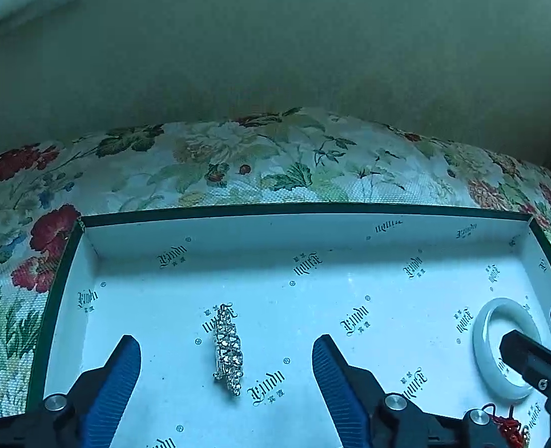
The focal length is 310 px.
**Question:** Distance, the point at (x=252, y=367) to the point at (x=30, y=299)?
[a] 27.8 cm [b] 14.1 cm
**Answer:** b

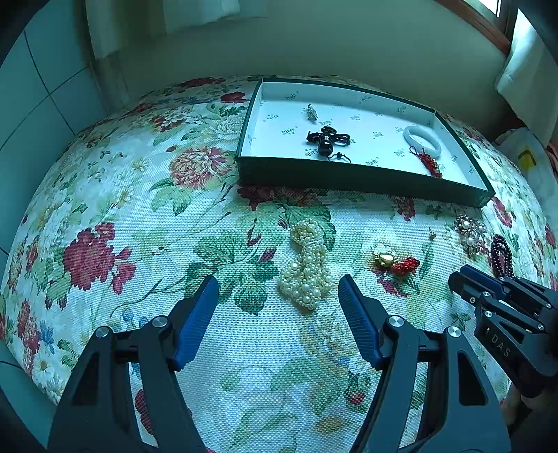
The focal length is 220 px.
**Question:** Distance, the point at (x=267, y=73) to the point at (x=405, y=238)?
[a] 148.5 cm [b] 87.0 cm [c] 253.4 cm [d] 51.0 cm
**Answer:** d

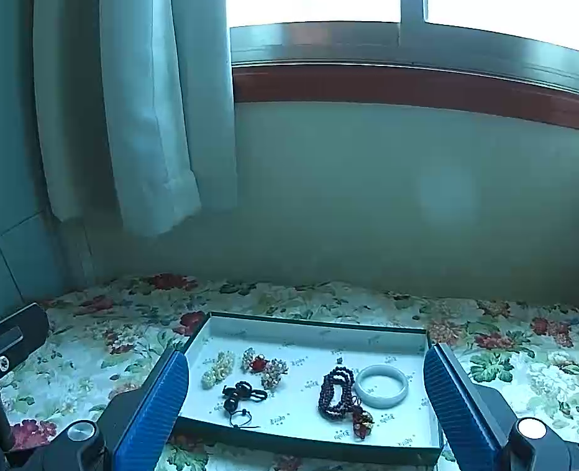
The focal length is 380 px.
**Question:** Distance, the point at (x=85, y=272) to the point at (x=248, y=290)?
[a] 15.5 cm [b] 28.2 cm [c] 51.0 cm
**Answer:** c

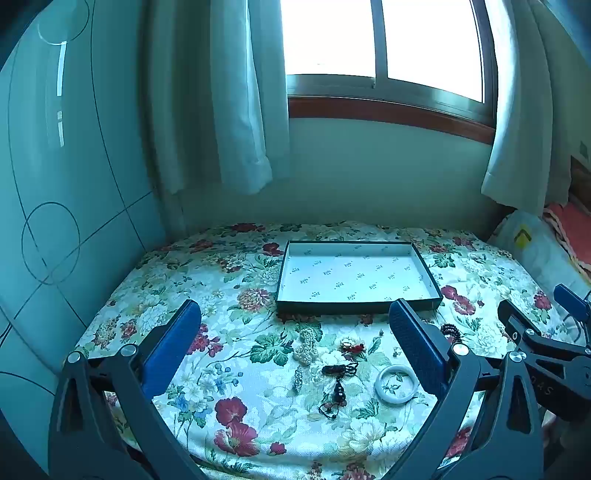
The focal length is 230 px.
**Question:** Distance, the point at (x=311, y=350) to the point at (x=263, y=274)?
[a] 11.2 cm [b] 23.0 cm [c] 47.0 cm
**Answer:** b

